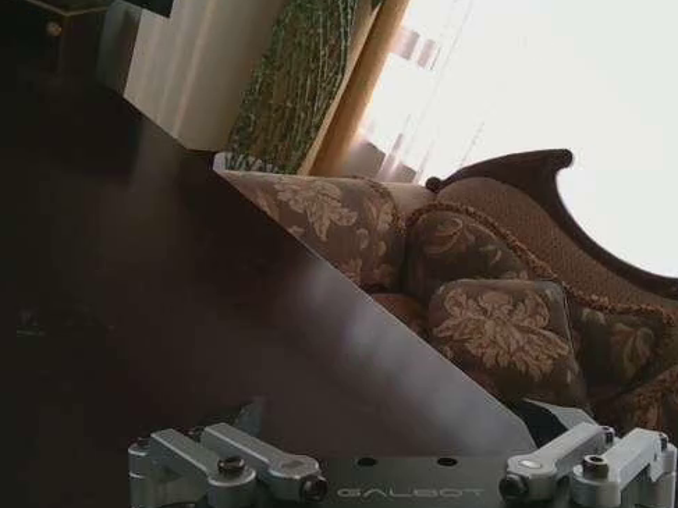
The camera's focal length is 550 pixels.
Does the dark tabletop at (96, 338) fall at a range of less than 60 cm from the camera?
Yes.
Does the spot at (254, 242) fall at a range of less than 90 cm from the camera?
Yes.
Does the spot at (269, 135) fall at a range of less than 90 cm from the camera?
No.
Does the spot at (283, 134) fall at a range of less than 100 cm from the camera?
No.
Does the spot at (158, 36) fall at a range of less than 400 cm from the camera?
Yes.
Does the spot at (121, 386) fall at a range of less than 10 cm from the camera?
No.
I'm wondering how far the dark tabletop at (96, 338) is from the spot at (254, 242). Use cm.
18
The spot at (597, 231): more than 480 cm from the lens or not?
No.
